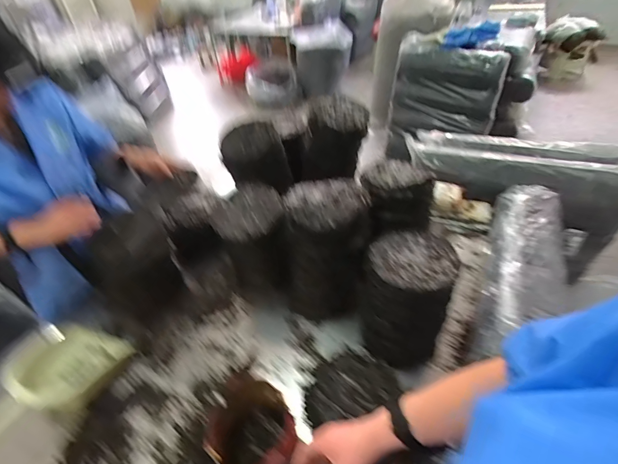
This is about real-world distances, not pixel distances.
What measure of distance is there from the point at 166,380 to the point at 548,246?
113.1 cm

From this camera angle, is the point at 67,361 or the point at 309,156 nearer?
the point at 67,361

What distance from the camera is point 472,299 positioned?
995 mm

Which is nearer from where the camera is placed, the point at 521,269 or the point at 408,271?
the point at 408,271

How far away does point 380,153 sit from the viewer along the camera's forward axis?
2.736 metres

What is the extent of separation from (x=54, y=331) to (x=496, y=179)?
1.536m

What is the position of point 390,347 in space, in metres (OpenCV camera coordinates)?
(0.198, 0.280, 0.817)

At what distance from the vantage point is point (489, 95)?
2.372m

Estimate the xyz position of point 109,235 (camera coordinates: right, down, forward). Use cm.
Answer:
(-57.8, 1.0, 97.6)

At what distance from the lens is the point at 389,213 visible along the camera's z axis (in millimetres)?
900

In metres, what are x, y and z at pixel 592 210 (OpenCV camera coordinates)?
(1.009, -0.077, 1.199)

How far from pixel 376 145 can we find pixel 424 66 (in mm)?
651

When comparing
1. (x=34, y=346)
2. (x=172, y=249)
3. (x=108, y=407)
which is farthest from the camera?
(x=172, y=249)

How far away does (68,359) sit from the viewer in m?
0.925

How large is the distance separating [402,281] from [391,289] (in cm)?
2.8

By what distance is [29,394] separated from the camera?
79.5 centimetres

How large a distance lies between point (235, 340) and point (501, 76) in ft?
8.359

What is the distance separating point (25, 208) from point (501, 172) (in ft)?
4.802

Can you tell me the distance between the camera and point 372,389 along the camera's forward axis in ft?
2.456

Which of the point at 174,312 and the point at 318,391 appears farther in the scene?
the point at 174,312

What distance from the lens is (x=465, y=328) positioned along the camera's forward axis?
92.9 centimetres

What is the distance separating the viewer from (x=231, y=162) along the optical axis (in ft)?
3.732

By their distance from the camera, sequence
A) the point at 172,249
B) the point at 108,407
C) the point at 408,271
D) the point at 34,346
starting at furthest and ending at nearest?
the point at 172,249, the point at 34,346, the point at 108,407, the point at 408,271
